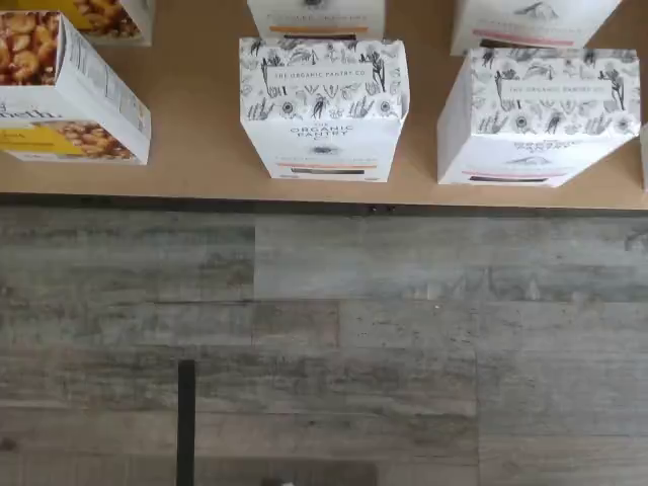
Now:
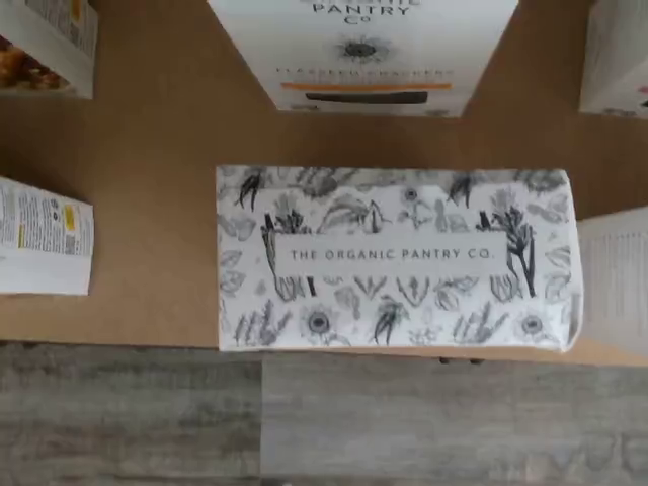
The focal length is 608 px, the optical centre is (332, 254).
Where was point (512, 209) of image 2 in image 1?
[374, 52]
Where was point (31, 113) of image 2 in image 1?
[111, 55]
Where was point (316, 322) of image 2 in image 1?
[286, 107]
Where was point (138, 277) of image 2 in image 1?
[178, 155]
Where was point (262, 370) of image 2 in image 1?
[255, 231]
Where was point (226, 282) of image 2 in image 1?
[244, 90]
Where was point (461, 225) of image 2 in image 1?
[352, 60]
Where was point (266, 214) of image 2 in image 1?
[263, 57]
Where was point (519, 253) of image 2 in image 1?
[378, 72]
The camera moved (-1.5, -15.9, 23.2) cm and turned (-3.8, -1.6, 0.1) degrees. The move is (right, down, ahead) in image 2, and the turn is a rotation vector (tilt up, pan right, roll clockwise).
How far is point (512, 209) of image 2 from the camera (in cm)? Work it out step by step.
In image 1: (374, 52)
Lens distortion: small
Corrected for the turn = (374, 52) rotated by (3.8, 1.6, -0.1) degrees = (392, 6)
Shift in y = 6 - 209 = -203 px
Pixels from centre = 6 - 254 = -248 px
Depth = (focal length * move down - pixels from centre * move ahead) / shift = (608 * (-15.9) - (-248) * 23.2) / (-203) = (-9667.2 - (-5753.6)) / (-203) = -3913.6 / (-203) = 19.3 cm
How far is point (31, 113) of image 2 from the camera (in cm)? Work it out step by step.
In image 1: (111, 55)
Lens distortion: small
Corrected for the turn = (111, 55) rotated by (3.8, 1.6, -0.1) degrees = (125, 12)
Shift in y = 12 - 113 = -101 px
Pixels from centre = 12 - 254 = -242 px
Depth = (focal length * move down - pixels from centre * move ahead) / shift = (608 * (-15.9) - (-242) * 23.2) / (-101) = (-9667.2 - (-5614.4)) / (-101) = -4052.8 / (-101) = 40.1 cm
